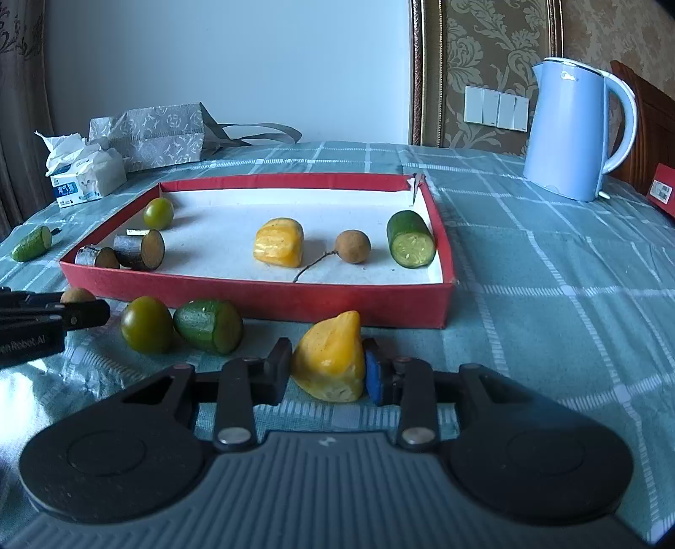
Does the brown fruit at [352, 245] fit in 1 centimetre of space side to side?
No.
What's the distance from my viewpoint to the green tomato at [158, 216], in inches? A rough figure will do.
12
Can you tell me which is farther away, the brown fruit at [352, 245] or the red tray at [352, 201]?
red tray
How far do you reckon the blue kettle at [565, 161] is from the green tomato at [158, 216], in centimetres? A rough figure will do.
58
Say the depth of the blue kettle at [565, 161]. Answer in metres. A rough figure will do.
0.38
